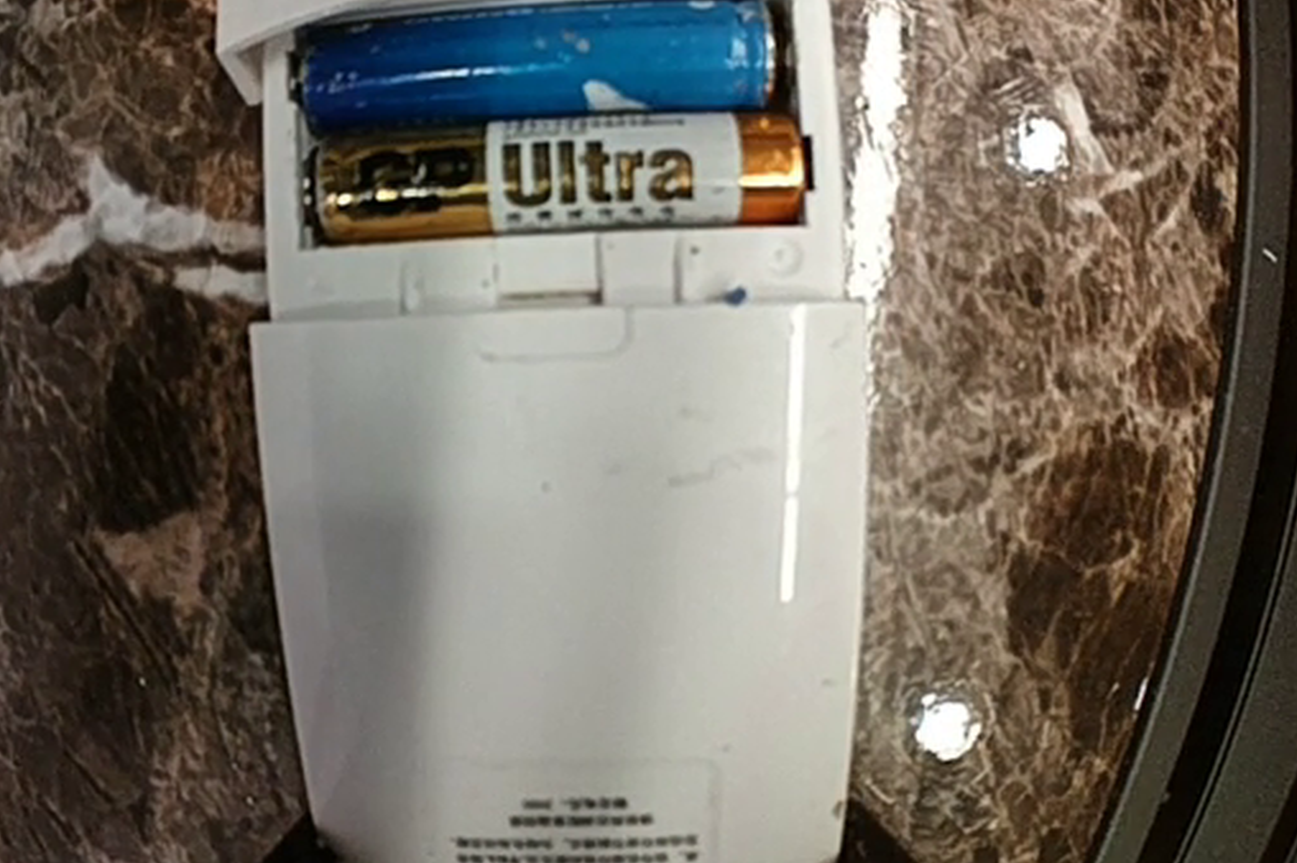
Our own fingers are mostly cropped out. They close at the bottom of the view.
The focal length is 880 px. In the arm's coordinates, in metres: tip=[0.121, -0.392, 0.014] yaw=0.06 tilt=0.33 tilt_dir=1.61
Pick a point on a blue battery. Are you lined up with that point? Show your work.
Blue battery: pixel (677, 54)
Spot straight below the gripper: (584, 853)
Offset right in the image ≈ 0.009 m
Offset up in the image ≈ 0.085 m
Image right, in the arm's axes = (cos(yaw), sin(yaw)) = (cos(0.06), sin(0.06)) = (0.998, 0.060)
Image up, in the arm's axes = (-sin(yaw), cos(yaw)) = (-0.060, 0.998)
Move = offset right × image right + offset up × image up = 0.009 × (0.998, 0.060) + 0.085 × (-0.060, 0.998) = (0.004, 0.085) m
New position = tip + move = (0.121, -0.392) + (0.004, 0.085) = (0.125, -0.307) m
Length of the move = √(0.004² + 0.085²) = 0.085 m
Lined up (within 0.02 m)? 0.085 ≥ 0.02, so no
